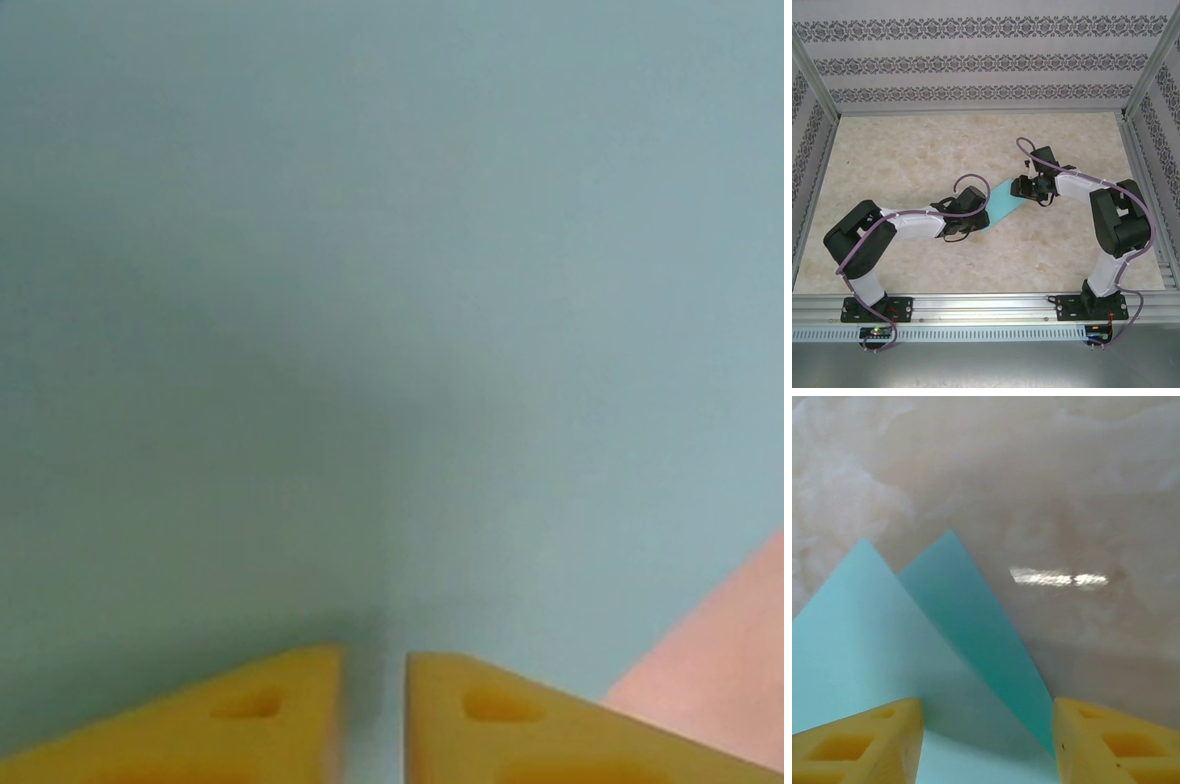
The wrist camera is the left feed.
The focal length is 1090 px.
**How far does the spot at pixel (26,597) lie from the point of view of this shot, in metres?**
around 0.090 metres

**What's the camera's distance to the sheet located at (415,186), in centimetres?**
around 10.2 centimetres

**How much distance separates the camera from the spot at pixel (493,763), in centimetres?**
around 7.3 centimetres

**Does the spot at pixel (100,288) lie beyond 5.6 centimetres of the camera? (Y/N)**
Y

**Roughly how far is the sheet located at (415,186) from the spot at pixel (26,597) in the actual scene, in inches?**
around 2.0 inches

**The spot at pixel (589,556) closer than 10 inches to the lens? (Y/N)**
Y

